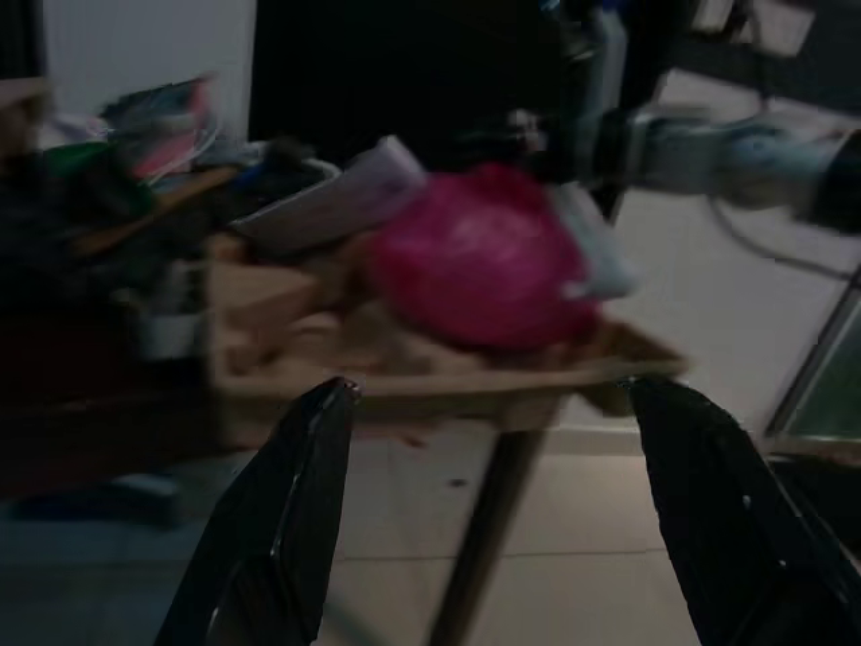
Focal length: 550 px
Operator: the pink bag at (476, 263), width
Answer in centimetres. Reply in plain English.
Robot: The width across the pink bag at (476, 263) works out to 15.3 centimetres.
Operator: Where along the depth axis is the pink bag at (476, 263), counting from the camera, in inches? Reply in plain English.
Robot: From the viewpoint of this photo, the pink bag at (476, 263) is 15.6 inches away.
